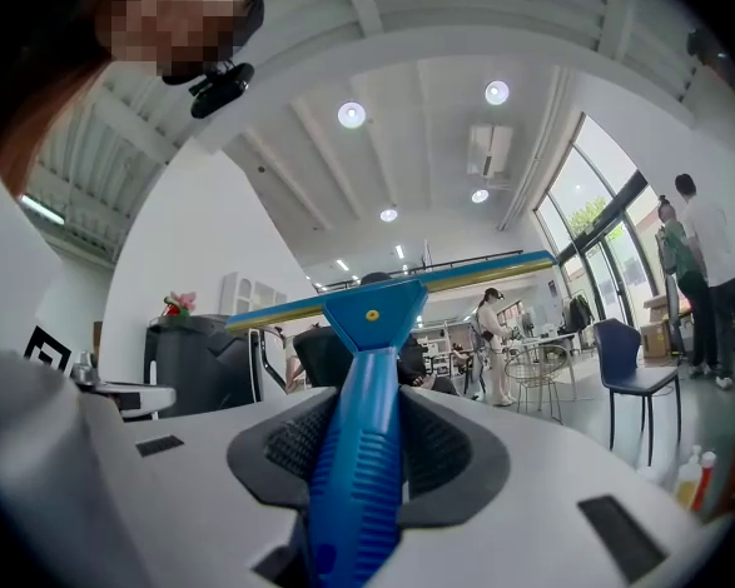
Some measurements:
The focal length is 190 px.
front-most of the surface at x=390, y=164, the surface at x=239, y=173: surface at x=239, y=173
the surface at x=516, y=209 depth (from camera) (feet): 16.4
camera depth of the surface at x=395, y=254 (feet): 24.5
the surface at x=239, y=173–the surface at x=308, y=152 distance (feet): 10.5
sensor-to-surface at x=333, y=217 distance (feet): 23.9
nearer of the surface at x=308, y=152 and the surface at x=496, y=233: surface at x=308, y=152
the surface at x=395, y=254 → the surface at x=496, y=233 length (feet): 13.2
